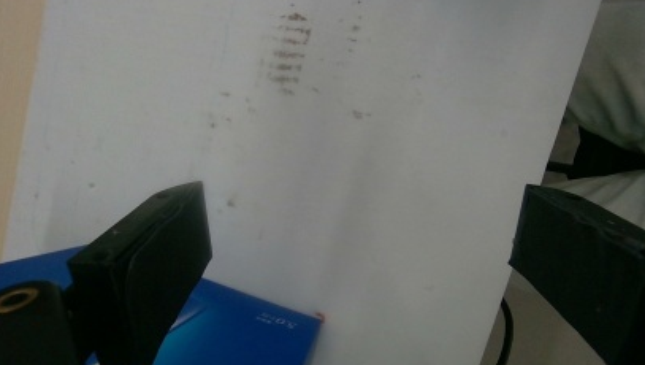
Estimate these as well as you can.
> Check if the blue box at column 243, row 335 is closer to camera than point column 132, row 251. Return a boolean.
False
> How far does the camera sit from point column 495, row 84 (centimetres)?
28.3 centimetres
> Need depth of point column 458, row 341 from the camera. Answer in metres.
0.298 metres
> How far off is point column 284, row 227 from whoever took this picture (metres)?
0.320 metres
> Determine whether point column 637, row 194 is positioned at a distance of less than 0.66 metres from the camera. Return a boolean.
True
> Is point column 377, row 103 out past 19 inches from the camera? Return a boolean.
False
